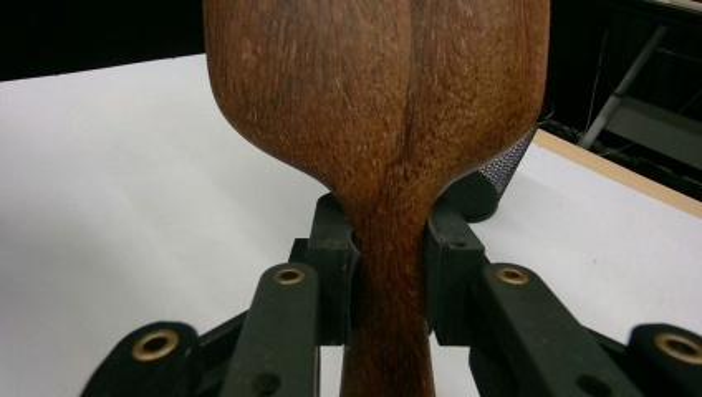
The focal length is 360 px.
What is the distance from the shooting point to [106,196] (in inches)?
10.19

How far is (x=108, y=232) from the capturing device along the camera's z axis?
0.768 feet

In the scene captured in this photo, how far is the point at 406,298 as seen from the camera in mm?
81

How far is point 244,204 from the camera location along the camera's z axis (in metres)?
0.27

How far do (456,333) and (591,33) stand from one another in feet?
6.13

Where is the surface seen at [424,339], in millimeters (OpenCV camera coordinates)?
(17, 32, 81)

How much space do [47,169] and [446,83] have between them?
316mm

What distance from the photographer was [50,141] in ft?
0.97

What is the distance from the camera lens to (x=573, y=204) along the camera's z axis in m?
0.34

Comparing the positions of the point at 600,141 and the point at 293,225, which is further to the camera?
the point at 600,141

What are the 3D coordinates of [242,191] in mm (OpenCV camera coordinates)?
(-85, -6, 285)

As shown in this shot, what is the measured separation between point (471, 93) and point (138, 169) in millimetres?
286

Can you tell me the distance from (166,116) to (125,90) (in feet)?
0.24

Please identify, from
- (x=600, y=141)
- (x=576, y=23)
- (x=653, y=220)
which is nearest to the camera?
(x=653, y=220)

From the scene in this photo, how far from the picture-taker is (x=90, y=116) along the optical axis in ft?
1.09

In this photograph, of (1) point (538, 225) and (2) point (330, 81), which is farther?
(1) point (538, 225)

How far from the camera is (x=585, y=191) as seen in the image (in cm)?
35.5
